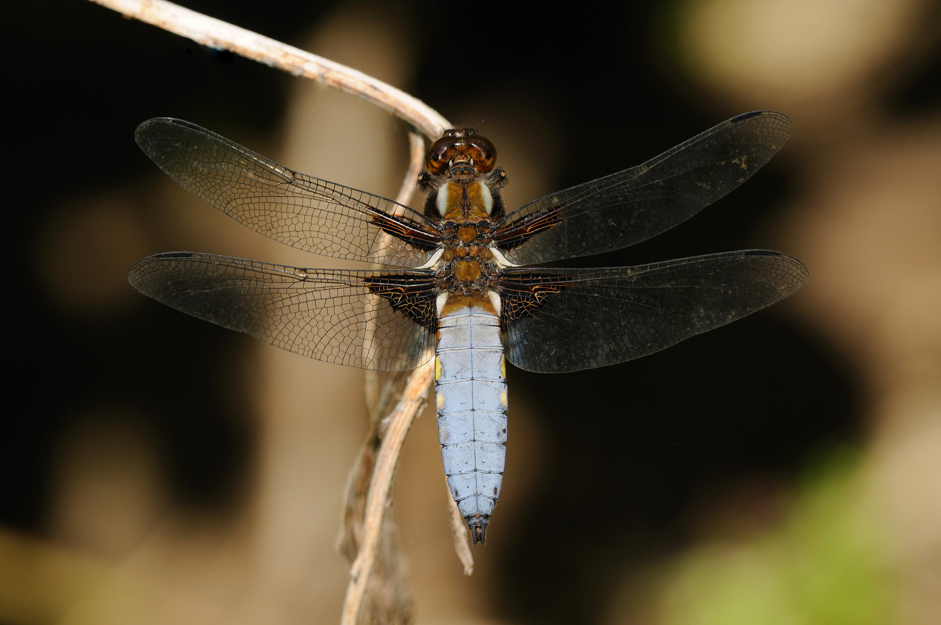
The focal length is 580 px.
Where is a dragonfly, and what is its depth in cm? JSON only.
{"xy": [467, 271], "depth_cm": 6.5}
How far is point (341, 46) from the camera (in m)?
0.080
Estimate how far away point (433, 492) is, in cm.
8.9
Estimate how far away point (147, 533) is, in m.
0.088
